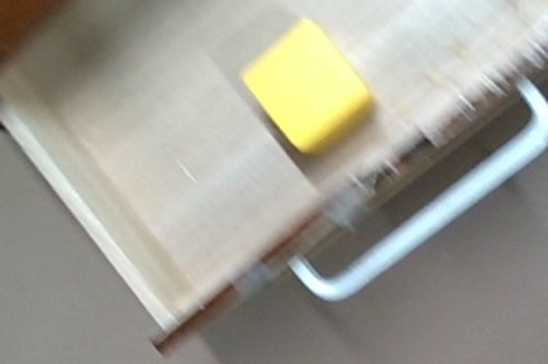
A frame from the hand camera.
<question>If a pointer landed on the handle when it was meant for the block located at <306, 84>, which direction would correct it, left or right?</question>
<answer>left</answer>
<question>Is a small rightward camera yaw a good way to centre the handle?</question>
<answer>yes</answer>
